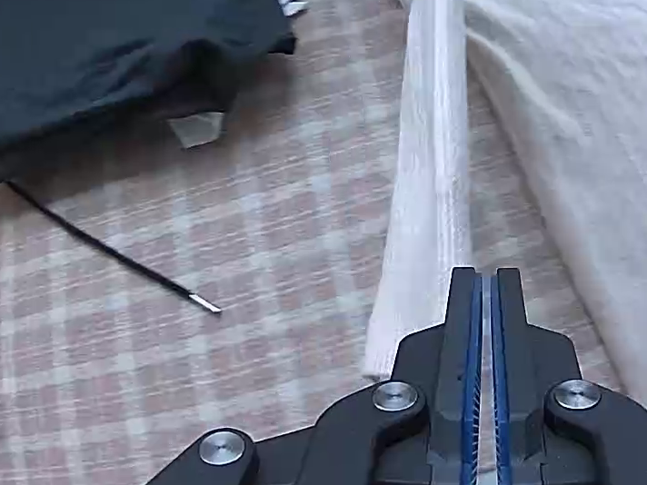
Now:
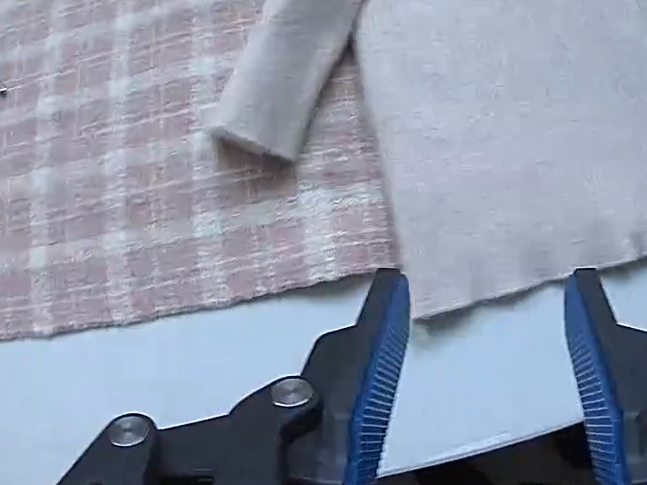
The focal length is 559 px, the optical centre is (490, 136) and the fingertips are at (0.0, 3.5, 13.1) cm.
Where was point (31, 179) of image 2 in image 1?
[279, 391]
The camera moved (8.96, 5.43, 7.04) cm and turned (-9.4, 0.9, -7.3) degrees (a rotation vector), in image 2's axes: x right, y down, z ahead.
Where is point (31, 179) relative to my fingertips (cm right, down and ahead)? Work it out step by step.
In image 1: (279, 391)
Lens distortion: too large to triangulate
Estimated depth ≈ 19.6 cm
Right of the camera ≈ -21.5 cm
Down from the camera ≈ 2.0 cm
From the fingertips = (right, down, depth) - fingertips = (-21.5, 2.0, 19.6) - (0.0, 3.5, 13.1) = (-21.5, -1.5, 6.5) cm
Would closing now pinch that exact spot? no
